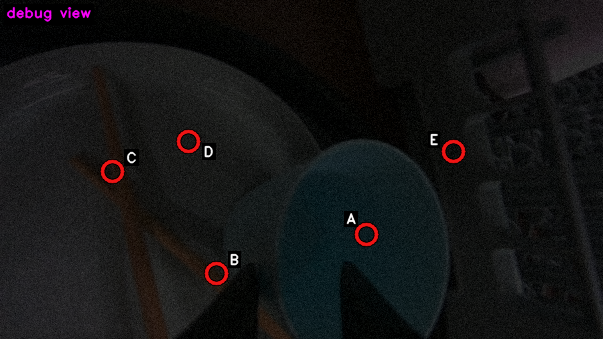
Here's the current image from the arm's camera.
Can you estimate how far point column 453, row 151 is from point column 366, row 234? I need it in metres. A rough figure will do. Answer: 0.09 metres.
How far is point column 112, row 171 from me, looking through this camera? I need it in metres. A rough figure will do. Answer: 0.14 metres.
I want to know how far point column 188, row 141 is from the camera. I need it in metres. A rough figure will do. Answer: 0.16 metres.
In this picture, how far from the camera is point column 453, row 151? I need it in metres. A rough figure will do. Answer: 0.19 metres.
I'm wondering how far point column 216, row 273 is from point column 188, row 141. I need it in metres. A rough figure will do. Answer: 0.07 metres.
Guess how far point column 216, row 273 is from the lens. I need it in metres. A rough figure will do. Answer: 0.15 metres.
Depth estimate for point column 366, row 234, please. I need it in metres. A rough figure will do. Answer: 0.15 metres.
